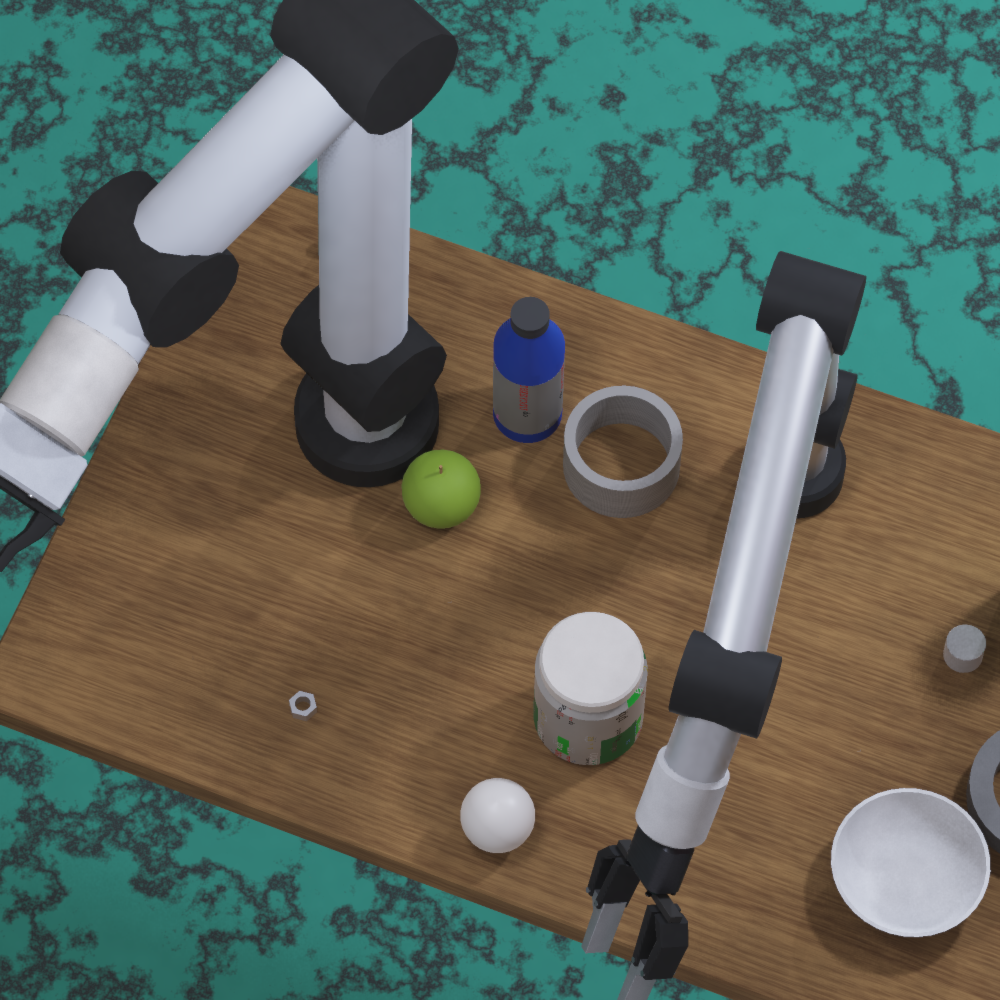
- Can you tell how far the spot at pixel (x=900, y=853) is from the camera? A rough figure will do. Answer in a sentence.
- The spot at pixel (x=900, y=853) has a depth from the camera of 10 ft.
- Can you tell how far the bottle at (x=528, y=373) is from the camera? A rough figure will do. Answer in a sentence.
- The bottle at (x=528, y=373) has a depth from the camera of 11 ft.
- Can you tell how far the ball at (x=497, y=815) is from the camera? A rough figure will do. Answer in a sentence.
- The ball at (x=497, y=815) has a depth from the camera of 10 ft.
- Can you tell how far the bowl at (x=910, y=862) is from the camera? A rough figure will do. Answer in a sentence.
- The bowl at (x=910, y=862) has a depth from the camera of 10 ft.
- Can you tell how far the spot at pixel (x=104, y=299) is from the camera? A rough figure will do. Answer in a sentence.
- The spot at pixel (x=104, y=299) has a depth from the camera of 10 ft.
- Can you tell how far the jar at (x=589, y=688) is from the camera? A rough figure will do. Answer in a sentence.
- The jar at (x=589, y=688) has a depth from the camera of 10 ft.
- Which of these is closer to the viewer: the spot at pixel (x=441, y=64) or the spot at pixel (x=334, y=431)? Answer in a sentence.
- Of the two, the spot at pixel (x=441, y=64) and the spot at pixel (x=334, y=431), the one nearest the camera is the spot at pixel (x=441, y=64).
